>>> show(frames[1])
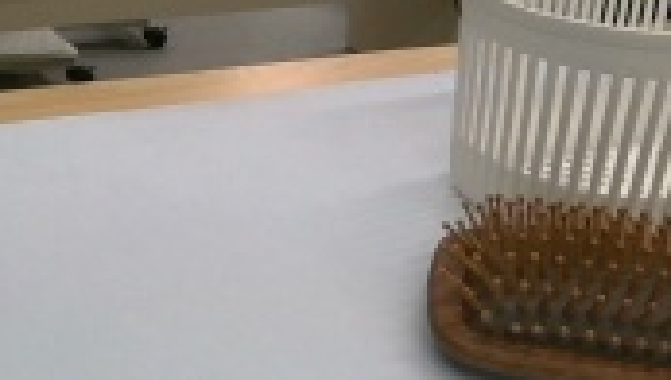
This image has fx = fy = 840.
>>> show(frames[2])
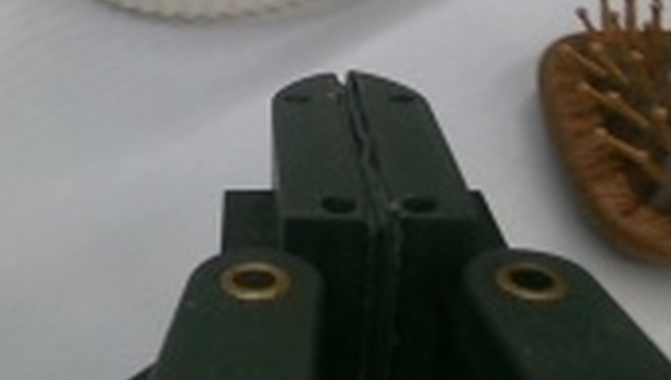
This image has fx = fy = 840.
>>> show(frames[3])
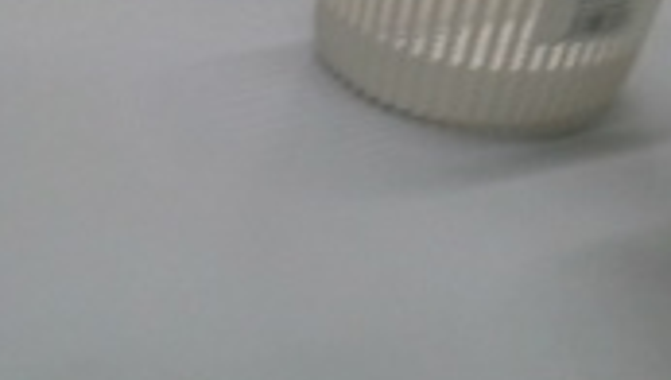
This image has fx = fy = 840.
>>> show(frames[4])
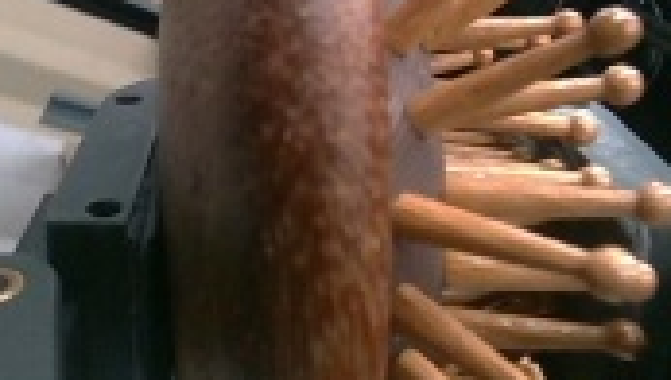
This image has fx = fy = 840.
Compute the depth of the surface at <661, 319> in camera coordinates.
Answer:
Maybe 8.5 cm.
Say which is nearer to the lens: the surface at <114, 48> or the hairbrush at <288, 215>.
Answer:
the hairbrush at <288, 215>
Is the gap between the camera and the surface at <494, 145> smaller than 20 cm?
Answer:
yes
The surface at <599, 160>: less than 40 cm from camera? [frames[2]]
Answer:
yes
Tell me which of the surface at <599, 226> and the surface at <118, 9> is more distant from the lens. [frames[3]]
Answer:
My answer is the surface at <118, 9>.
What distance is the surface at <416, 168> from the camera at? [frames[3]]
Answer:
Close to 32.6 cm.
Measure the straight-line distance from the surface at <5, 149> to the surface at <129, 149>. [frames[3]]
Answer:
Approximately 4.4 cm.
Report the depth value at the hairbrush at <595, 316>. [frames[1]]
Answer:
Around 28.7 cm.
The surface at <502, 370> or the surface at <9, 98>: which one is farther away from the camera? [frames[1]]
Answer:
The surface at <9, 98>, I'd say.
